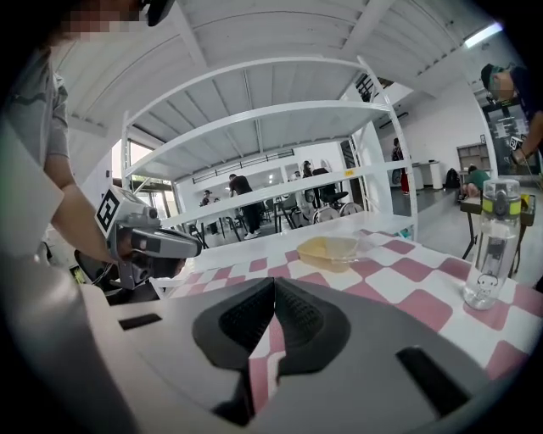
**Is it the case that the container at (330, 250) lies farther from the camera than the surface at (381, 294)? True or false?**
true

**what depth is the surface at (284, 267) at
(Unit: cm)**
37.6cm

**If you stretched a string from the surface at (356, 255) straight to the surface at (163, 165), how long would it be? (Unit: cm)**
121.7cm

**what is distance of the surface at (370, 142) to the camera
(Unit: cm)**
100.7cm

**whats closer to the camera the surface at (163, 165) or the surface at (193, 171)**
the surface at (163, 165)

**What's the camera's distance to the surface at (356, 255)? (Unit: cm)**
31.7cm

